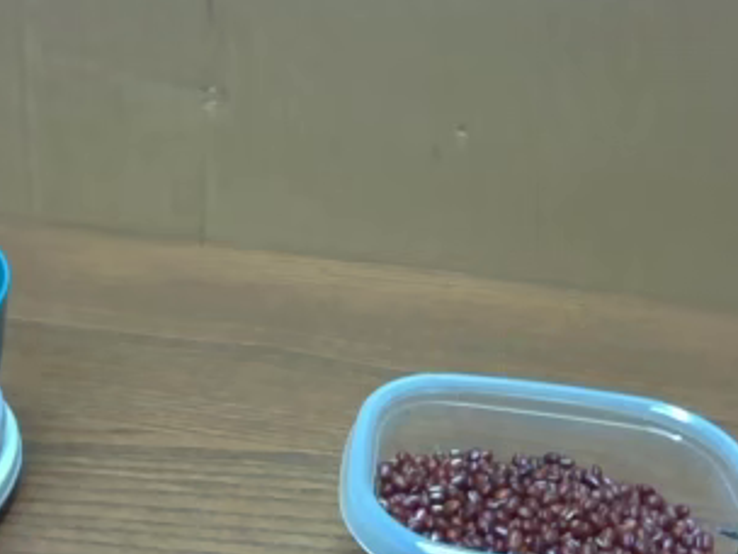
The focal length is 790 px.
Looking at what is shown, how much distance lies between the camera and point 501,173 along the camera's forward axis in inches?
23.27

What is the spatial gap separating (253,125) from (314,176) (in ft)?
0.194

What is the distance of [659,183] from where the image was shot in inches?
22.96

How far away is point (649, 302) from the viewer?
0.606 meters

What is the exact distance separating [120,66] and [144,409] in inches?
11.38

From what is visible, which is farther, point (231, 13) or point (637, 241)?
point (637, 241)

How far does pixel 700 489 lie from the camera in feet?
1.055

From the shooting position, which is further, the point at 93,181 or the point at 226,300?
the point at 93,181

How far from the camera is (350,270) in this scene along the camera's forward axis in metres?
0.609

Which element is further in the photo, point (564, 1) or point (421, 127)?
point (421, 127)

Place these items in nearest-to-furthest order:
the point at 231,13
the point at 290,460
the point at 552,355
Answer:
the point at 290,460 < the point at 552,355 < the point at 231,13

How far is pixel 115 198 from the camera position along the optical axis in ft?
2.058

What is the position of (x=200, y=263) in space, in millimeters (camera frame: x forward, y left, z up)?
(598, 129, 10)

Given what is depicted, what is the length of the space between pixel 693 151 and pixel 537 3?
0.154 m

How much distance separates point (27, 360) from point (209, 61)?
0.838 ft

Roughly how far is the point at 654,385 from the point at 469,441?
20.0cm

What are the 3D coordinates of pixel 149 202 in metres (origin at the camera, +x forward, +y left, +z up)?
(0.626, 0.176, 0.059)

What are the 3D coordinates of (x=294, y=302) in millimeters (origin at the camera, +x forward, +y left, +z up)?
(552, 52, -18)

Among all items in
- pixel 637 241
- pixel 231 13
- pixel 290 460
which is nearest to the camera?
pixel 290 460

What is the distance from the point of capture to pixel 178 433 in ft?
1.329

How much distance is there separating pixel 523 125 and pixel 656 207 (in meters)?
0.118

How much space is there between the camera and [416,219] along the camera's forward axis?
0.611 meters

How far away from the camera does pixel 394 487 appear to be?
324 millimetres
